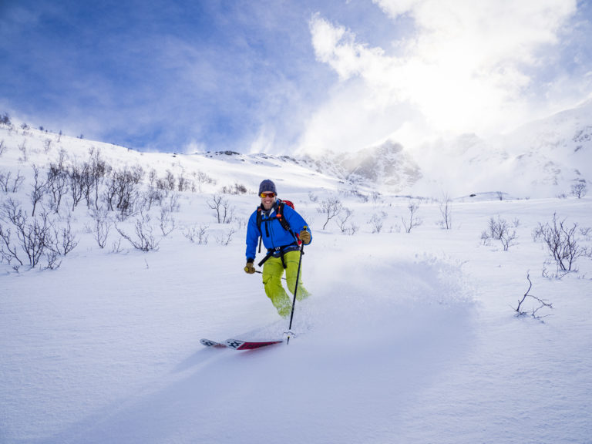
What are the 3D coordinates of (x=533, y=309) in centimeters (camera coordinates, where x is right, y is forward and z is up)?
(233, 238, -86)

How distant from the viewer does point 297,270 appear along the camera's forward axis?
301 centimetres

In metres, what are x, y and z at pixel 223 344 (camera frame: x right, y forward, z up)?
(-0.66, 2.20, -1.11)

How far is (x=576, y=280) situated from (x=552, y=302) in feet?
3.67

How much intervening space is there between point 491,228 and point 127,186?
48.2 ft

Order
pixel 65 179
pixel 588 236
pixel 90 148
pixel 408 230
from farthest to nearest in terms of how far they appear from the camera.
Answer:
pixel 90 148 > pixel 65 179 > pixel 408 230 > pixel 588 236

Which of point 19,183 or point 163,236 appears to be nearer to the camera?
point 163,236

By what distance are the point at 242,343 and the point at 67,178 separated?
14.3 metres

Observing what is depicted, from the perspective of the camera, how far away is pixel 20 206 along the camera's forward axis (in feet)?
25.8

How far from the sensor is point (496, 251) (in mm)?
4992

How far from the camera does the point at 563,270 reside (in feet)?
11.6

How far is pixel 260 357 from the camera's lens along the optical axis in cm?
210

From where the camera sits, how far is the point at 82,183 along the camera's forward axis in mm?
10539

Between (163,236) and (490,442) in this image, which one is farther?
(163,236)

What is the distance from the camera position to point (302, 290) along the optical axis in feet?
10.5

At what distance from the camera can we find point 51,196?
9.33 m

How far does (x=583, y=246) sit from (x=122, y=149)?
3847 cm

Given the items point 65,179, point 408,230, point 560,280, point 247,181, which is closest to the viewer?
point 560,280

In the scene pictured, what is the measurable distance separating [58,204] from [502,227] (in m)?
15.2

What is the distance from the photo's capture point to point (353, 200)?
23.2 meters

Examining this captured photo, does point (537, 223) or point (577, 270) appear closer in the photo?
point (577, 270)

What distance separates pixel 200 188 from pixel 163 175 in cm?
460

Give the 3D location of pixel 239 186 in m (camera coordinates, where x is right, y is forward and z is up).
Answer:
(-6.60, 28.14, 4.08)
